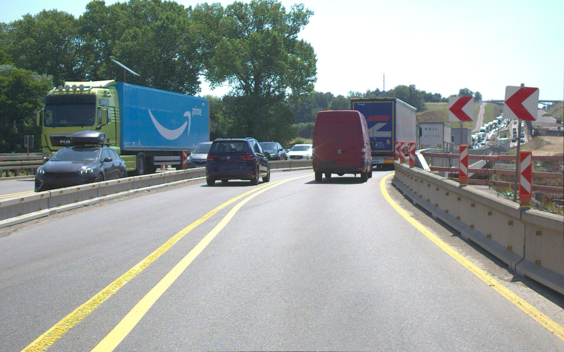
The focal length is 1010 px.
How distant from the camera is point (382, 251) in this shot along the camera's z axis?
14.8m

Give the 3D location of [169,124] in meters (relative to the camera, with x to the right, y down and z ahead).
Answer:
(-5.24, -2.24, 47.54)

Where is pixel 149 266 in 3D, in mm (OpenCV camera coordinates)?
(-1651, 1180, 12704)

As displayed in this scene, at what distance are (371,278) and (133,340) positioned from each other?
4.53 metres

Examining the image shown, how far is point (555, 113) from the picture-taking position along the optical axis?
15.1 metres

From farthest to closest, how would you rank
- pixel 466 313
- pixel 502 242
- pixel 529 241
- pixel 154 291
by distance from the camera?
1. pixel 502 242
2. pixel 529 241
3. pixel 154 291
4. pixel 466 313

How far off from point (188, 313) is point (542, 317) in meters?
3.37

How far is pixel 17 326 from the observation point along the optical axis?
337 inches

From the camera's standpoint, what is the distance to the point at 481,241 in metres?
15.3

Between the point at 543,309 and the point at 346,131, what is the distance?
26192 millimetres

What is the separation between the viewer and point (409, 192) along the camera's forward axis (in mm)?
30258

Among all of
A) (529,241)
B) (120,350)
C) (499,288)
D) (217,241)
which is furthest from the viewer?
(217,241)

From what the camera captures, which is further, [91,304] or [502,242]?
[502,242]

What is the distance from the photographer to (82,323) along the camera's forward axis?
8.74 meters

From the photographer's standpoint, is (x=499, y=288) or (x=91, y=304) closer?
(x=91, y=304)

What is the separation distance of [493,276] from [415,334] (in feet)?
13.3

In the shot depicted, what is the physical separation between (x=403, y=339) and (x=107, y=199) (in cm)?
1699

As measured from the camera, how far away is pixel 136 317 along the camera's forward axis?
9171mm

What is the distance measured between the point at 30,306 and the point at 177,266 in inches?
138

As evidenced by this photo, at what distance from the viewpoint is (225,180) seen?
34.2 m

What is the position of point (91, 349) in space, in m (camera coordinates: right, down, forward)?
(-1.44, 1.35, 7.70)

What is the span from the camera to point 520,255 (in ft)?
42.0

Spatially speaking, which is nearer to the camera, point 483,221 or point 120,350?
point 120,350
